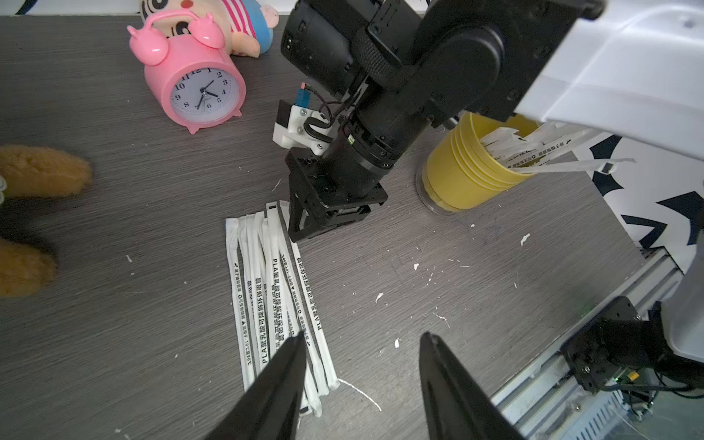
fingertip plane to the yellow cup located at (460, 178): 9.8 in
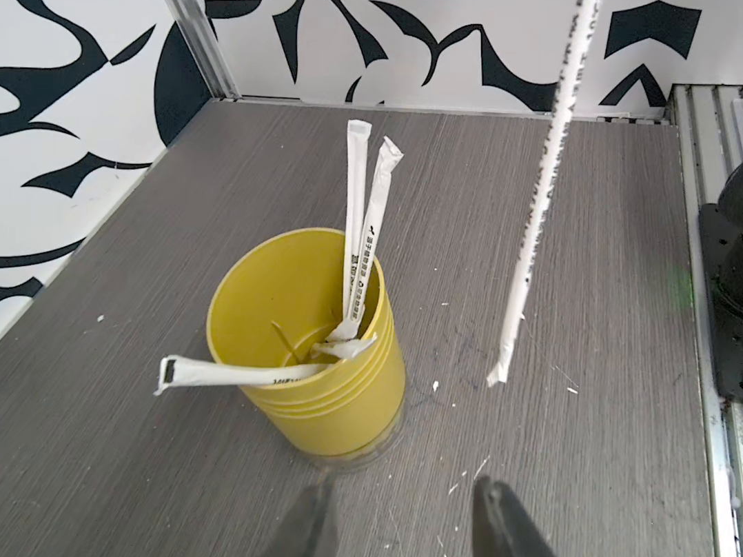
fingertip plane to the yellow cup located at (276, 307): 9.4 in
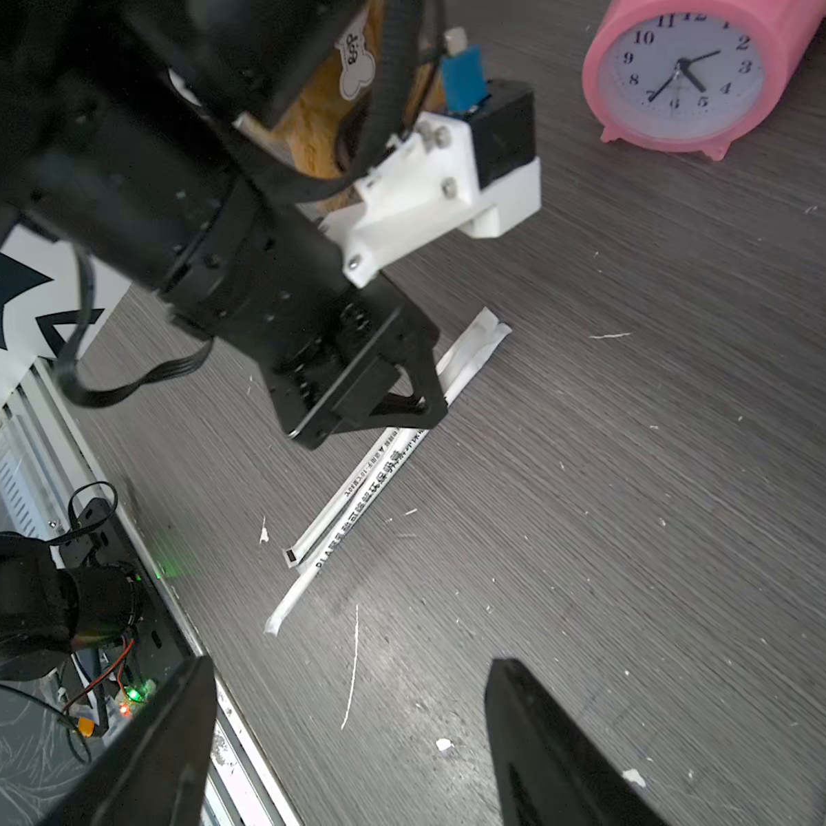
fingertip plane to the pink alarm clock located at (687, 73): 9.9 in
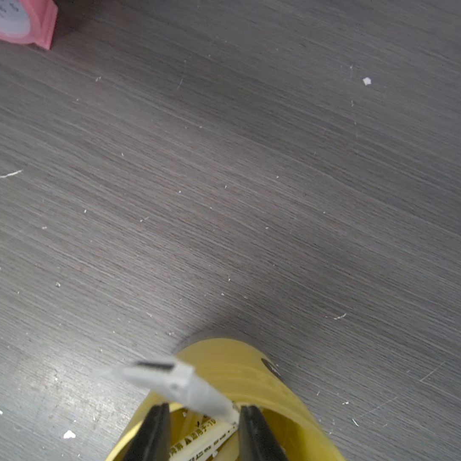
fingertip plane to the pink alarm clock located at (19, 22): 9.8 in
